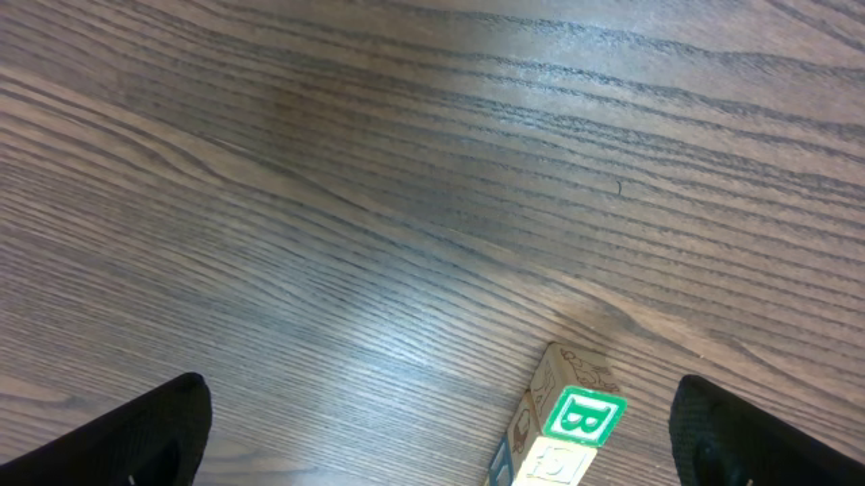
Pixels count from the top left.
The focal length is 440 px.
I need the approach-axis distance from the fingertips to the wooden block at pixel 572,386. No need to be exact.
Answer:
7 cm
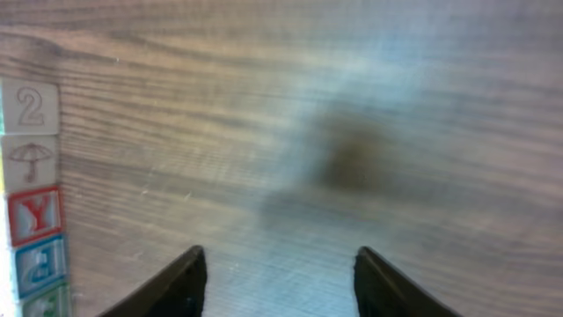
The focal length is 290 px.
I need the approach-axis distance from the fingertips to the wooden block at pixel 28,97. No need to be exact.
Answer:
8 cm
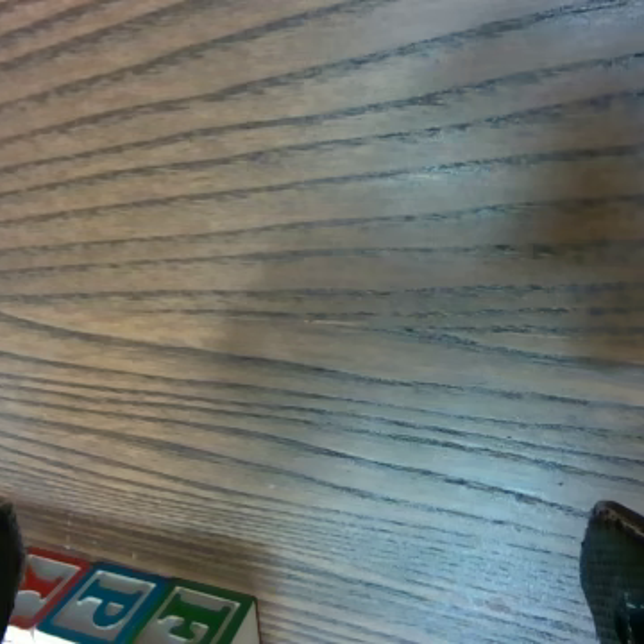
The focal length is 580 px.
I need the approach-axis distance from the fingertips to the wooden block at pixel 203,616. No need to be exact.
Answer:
4 cm
